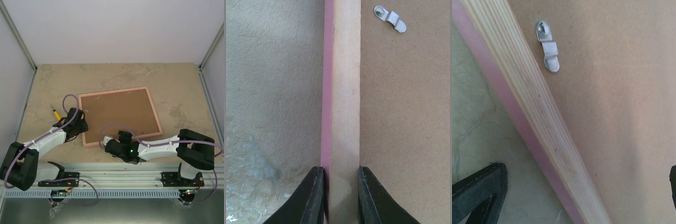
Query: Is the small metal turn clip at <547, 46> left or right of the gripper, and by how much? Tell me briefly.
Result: It's 2.5 cm to the left.
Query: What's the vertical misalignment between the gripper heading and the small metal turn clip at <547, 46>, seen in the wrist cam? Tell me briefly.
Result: Roughly 5.8 cm up.
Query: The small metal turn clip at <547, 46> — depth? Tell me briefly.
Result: That's 11.0 cm.
